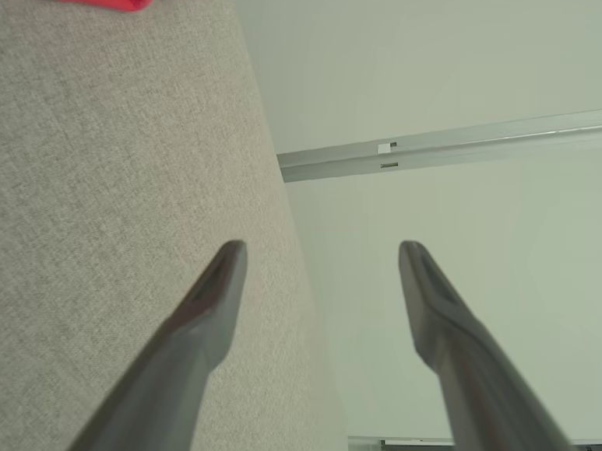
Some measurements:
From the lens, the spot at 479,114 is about 24.9 in away.
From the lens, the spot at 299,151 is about 29.4 in away.
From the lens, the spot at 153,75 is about 8.3 in away.
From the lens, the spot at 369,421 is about 42.7 in away.
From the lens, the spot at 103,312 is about 6.6 in away.
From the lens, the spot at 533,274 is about 29.4 in away.
